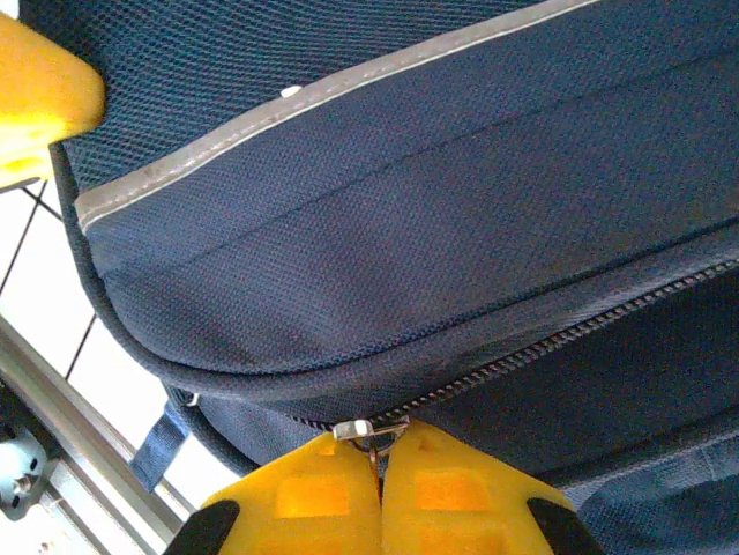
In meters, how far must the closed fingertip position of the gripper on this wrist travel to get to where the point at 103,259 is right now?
0.073

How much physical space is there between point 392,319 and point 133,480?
31.1 centimetres

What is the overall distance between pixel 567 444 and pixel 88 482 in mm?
345

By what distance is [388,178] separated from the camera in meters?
0.090

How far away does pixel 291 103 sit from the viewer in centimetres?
9.7

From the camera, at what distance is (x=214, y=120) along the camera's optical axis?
0.102m

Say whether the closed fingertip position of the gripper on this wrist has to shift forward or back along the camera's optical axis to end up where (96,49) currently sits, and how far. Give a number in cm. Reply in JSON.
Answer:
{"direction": "forward", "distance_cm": 2.5}

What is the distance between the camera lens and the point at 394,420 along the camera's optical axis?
87mm

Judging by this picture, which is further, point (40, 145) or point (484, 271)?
point (40, 145)

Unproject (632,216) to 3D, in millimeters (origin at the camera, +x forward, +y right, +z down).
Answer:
(85, 49, -12)

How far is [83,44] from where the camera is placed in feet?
0.388

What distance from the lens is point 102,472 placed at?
322mm

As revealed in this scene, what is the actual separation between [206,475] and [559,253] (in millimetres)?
278

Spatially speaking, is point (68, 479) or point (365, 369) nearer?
point (365, 369)

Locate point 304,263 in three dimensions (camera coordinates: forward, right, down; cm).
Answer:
(8.8, -1.2, -0.4)

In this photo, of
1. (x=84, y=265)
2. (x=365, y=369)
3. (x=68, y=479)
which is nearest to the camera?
(x=365, y=369)

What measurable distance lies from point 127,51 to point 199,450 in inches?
9.70

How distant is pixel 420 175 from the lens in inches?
3.52

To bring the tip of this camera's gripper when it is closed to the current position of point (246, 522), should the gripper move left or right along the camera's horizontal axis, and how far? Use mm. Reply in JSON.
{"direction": "left", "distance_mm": 18}

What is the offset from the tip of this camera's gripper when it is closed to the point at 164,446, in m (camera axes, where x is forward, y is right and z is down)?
(0.203, -0.136, 0.073)

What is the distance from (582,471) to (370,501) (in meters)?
0.077

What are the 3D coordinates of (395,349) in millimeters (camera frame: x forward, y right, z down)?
(82, 5, 12)

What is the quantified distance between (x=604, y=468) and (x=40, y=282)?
0.393 meters

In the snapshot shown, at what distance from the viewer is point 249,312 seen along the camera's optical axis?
89 mm

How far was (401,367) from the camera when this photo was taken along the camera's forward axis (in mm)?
81

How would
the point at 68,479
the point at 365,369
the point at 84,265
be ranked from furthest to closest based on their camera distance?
the point at 68,479 → the point at 84,265 → the point at 365,369

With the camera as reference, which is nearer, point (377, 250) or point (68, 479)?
point (377, 250)
